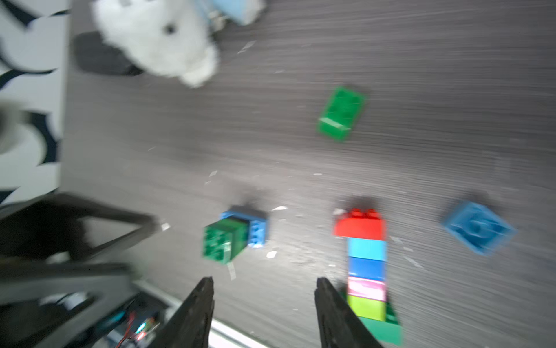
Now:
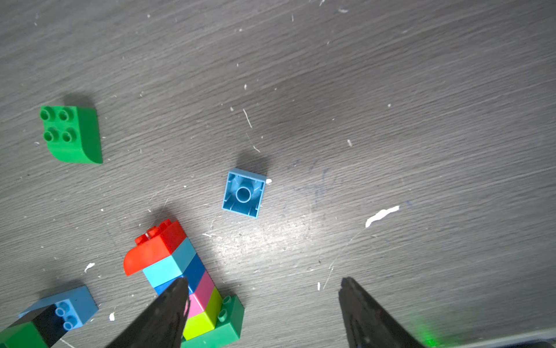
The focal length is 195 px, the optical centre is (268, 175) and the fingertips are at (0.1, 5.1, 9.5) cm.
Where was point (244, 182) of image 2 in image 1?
[482, 218]
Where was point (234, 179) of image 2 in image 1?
[478, 212]
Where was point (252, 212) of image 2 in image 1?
[476, 248]
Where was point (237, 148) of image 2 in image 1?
[471, 186]
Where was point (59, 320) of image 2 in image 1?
[247, 233]
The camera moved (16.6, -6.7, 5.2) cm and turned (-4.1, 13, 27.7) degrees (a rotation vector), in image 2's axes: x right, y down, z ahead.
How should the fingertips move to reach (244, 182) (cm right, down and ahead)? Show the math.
Same point in image 1: (482, 218)
Lens distortion: small
Corrected for the turn = (482, 218) rotated by (4.1, -13, -27.7) degrees = (398, 122)
Shift in x = 398 - 244 = 154 px
Pixels from centre = 398 - 268 = 130 px
Depth = (focal length · move right - pixels from centre · move ahead) / shift = (195 · 16.6 - 130 · 5.2) / 154 = (3237 - 676) / 154 = 2561 / 154 = 16.6 cm
Right of the camera = (x - centre x) · depth / focal length = (244 - 268) · 16.6 / 195 = -2.0 cm
Down from the camera = (y - centre y) · depth / focal length = (182 - 175) · 16.6 / 195 = 0.6 cm
From the fingertips = (right, down, depth) - fingertips = (-2.0, 0.6, 16.6) - (0.1, 5.1, 9.5) = (-2.1, -4.5, 7.1) cm
Between the fingers? no
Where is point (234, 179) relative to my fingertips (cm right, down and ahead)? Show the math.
Same point in image 1: (478, 212)
Lens distortion: small
Corrected for the turn = (478, 212) rotated by (4.1, -13, -27.7) degrees = (394, 118)
Shift in x = 394 - 234 = 160 px
Pixels from centre = 394 - 268 = 126 px
Depth = (focal length · move right - pixels from centre · move ahead) / shift = (195 · 16.6 - 126 · 5.2) / 160 = (3237 - 655.2) / 160 = 2581.8 / 160 = 16.1 cm
Right of the camera = (x - centre x) · depth / focal length = (234 - 268) · 16.1 / 195 = -2.8 cm
Down from the camera = (y - centre y) · depth / focal length = (179 - 175) · 16.1 / 195 = 0.3 cm
From the fingertips = (right, down, depth) - fingertips = (-2.8, 0.3, 16.1) - (0.1, 5.1, 9.5) = (-2.9, -4.8, 6.6) cm
Between the fingers? no
